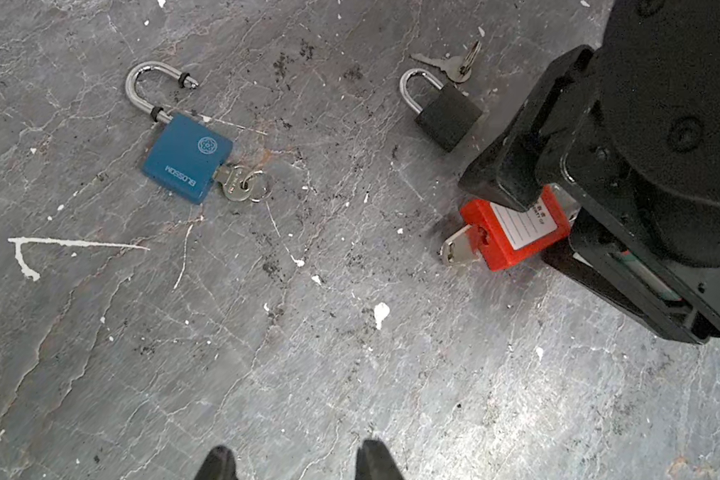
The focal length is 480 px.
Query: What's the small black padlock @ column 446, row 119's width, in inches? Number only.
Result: 1.3
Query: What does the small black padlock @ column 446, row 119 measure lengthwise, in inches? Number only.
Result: 2.1
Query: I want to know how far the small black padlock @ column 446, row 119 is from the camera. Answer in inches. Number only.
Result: 11.2
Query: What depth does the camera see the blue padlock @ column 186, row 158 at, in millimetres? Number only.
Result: 252
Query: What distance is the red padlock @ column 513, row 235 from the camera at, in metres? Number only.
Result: 0.252
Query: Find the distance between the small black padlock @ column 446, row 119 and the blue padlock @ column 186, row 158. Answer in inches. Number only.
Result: 6.0
